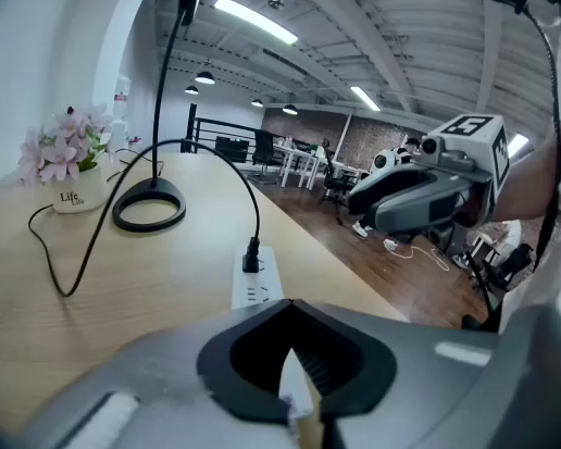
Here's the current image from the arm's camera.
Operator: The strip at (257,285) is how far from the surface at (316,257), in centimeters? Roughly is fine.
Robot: 15 cm.
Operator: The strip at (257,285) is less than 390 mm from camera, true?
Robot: Yep.
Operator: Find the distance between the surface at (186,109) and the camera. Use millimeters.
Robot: 3694 mm.
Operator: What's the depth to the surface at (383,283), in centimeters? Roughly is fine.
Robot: 142 cm.
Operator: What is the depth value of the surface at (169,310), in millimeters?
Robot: 154 mm.
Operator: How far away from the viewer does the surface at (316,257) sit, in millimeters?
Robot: 299 mm.
